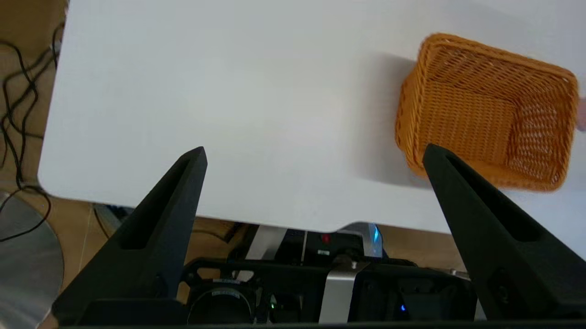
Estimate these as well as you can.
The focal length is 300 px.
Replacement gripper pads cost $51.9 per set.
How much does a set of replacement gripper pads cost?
A set costs $51.9.
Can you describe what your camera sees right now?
I see an orange-brown woven basket near the right side of a white tabletop, with my black gripper fingers in the foreground, some robot hardware below the table edge, and dark cables on the floor at the left.
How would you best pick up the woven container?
Grip it by one side of its rim and lift gently, keeping it level.
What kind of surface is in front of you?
It is a smooth white tabletop.
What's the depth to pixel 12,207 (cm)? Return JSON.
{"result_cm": 97.5}
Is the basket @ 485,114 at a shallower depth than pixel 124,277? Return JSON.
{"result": false}
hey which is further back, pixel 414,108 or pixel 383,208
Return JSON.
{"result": "pixel 383,208"}
